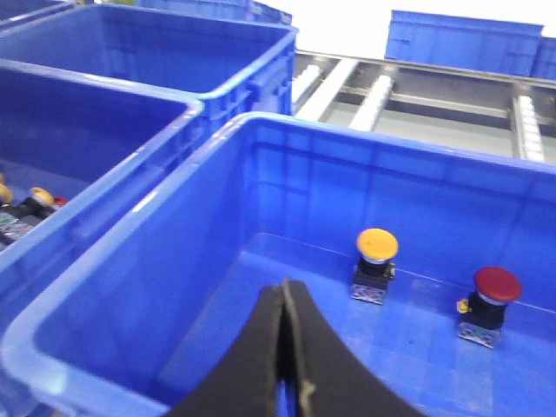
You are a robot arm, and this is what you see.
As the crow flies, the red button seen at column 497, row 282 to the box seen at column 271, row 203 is 10 in.
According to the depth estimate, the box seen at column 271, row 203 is 20 in from the camera.
